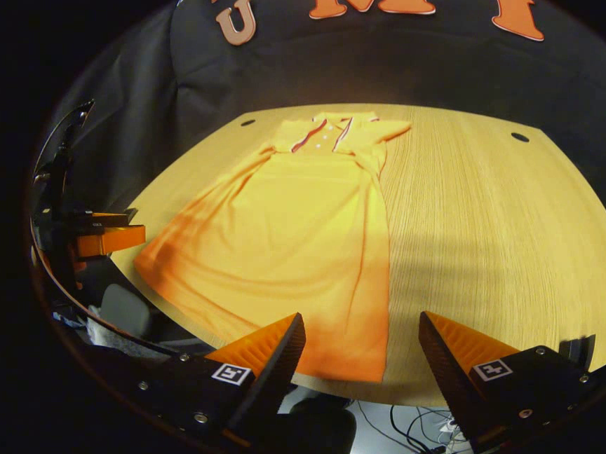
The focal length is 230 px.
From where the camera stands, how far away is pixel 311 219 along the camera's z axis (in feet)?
0.890

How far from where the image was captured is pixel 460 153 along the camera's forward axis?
30.7 centimetres

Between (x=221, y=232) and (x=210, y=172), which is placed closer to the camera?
(x=221, y=232)

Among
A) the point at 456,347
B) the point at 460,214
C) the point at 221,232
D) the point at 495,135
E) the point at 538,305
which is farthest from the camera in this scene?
the point at 495,135

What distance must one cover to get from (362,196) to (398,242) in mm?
90

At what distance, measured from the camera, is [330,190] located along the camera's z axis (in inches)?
12.01

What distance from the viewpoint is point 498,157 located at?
27.5 centimetres

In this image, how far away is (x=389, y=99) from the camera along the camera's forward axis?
543 mm

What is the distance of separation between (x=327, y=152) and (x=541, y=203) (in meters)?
0.375

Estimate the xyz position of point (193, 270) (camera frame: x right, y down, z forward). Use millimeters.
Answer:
(-142, 60, 257)

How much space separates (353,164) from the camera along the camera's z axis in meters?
0.338

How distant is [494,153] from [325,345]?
448 millimetres

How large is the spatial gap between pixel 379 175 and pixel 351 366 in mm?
275

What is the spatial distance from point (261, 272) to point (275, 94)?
29.28 inches

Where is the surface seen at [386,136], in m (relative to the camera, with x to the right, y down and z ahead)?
(0.155, -0.201, 0.383)

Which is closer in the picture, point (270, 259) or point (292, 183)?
point (270, 259)

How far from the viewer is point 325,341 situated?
0.545 feet

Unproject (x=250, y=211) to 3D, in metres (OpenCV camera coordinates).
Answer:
(-0.074, -0.024, 0.311)

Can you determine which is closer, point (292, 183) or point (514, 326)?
point (514, 326)

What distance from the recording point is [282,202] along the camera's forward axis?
1.013 feet

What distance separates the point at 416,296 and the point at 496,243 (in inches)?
4.64

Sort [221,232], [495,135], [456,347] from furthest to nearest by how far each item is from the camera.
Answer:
[495,135] > [221,232] > [456,347]

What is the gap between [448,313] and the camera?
14.8 centimetres
